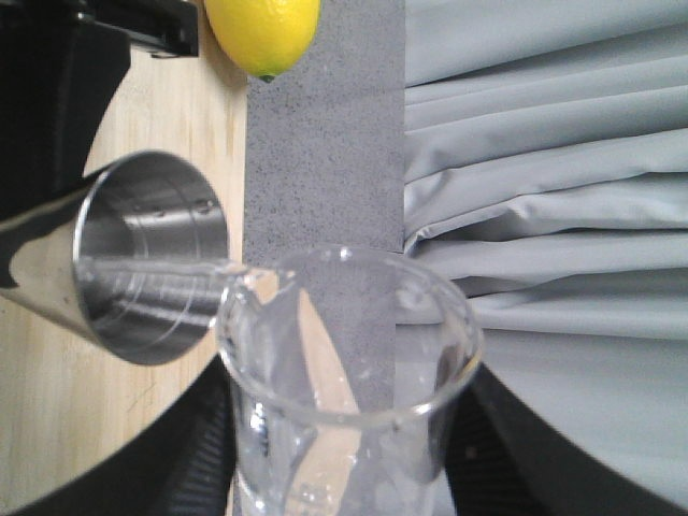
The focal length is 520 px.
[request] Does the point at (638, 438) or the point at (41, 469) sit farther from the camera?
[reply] point at (638, 438)
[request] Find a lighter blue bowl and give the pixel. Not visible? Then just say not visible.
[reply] not visible
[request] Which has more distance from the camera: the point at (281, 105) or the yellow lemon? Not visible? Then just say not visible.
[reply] point at (281, 105)
